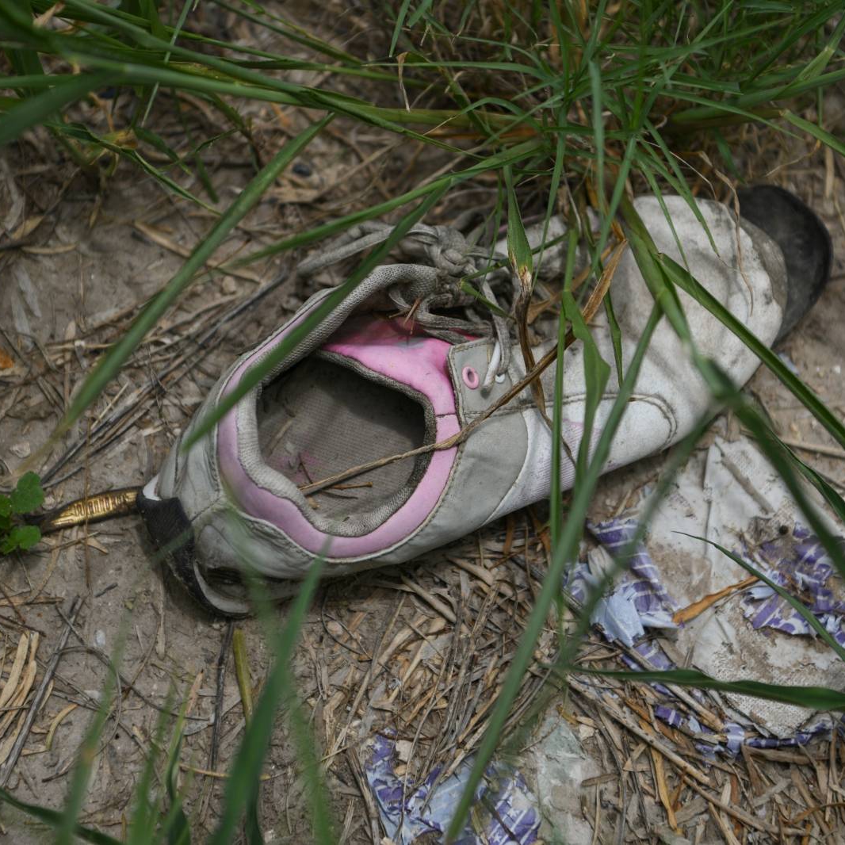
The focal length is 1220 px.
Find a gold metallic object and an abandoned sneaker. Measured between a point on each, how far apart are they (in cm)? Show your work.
Gold metallic object: at (93, 509), depth ≈ 40.4 cm
Abandoned sneaker: at (439, 391), depth ≈ 38.8 cm
Gap across the image ≈ 12.2 cm
Depth gap = 40.4 - 38.8 = 1.6 cm
Straight-line distance = sqrt(gap across the image^2 + depth gap^2) = sqrt(12.2^2 + 1.6^2) = 12.3 cm
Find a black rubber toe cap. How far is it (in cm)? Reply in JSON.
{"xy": [793, 245], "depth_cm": 45.3}
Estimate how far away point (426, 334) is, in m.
0.41
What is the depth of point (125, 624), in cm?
39.2
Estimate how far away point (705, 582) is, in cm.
41.8
